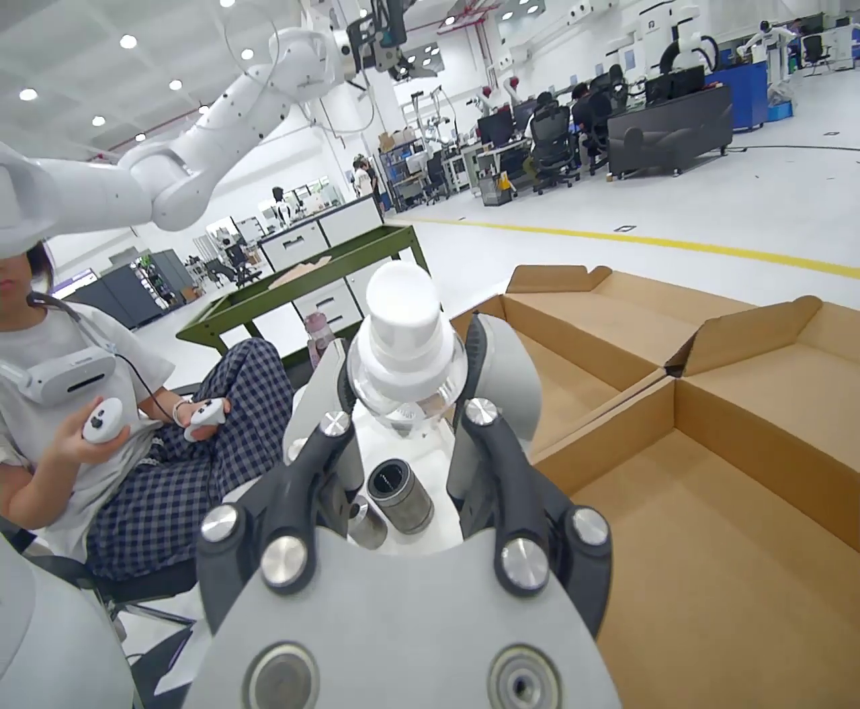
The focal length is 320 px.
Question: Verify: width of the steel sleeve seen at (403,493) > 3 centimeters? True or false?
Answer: true

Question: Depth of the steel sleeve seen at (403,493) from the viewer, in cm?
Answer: approximately 32.0 centimeters

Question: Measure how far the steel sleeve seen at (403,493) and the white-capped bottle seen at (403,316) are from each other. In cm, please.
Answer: approximately 28.7 centimeters

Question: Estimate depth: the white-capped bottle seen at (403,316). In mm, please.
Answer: approximately 81 millimeters

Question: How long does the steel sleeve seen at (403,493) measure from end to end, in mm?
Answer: approximately 86 millimeters

